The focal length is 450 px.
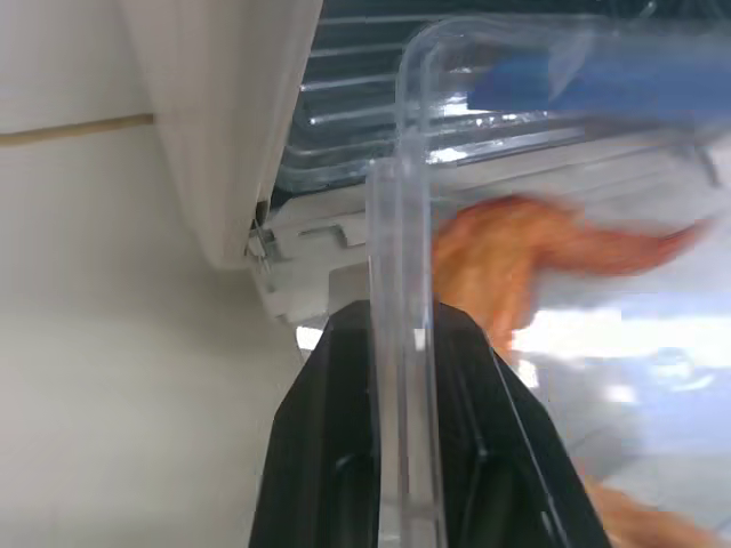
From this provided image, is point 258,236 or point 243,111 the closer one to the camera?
point 243,111

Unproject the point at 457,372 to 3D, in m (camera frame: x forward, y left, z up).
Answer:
(0.069, -0.014, -0.015)

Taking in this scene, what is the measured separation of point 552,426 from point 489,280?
0.195ft

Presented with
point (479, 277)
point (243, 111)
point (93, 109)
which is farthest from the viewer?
point (93, 109)

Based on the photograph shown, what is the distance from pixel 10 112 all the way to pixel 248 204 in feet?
0.356

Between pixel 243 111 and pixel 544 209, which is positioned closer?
pixel 243 111

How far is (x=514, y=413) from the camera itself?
0.063 metres

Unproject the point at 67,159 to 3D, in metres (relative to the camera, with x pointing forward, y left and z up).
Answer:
(0.154, 0.103, 0.040)

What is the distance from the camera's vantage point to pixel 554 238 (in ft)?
0.455

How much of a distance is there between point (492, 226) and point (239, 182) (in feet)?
0.225

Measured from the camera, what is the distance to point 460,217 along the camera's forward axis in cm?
12.5

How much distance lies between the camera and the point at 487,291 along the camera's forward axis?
4.63 inches

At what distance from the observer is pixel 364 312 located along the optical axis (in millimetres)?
82

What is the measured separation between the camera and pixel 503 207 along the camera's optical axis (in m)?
0.130

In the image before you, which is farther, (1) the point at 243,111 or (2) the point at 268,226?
(2) the point at 268,226

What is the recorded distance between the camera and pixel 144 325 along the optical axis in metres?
0.141

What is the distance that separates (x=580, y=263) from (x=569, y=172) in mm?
32

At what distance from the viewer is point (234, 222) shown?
0.124m

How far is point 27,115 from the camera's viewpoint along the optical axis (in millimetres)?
156

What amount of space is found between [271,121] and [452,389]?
55 millimetres

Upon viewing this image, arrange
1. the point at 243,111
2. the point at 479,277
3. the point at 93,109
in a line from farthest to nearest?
the point at 93,109 → the point at 479,277 → the point at 243,111

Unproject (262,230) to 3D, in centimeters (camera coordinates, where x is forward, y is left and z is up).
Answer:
(13.4, 3.1, 1.4)

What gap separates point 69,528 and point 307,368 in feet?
0.339
